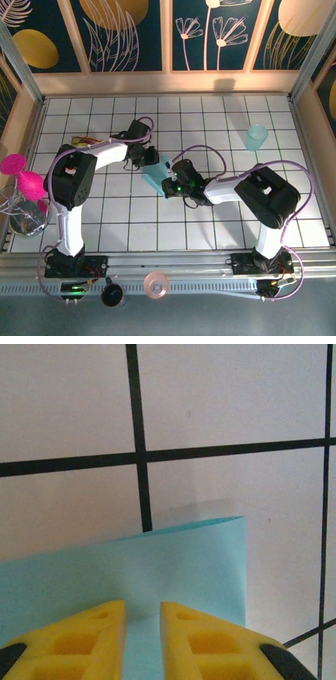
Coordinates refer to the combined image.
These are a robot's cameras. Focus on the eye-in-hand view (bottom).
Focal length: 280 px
required lateral move for the paper at column 195, row 562: Right
vertical error from the gripper axis to the paper at column 195, row 562, wrist view: Up 0.6 centimeters
forward reach from the gripper tips to the paper at column 195, row 562: 2.1 centimeters
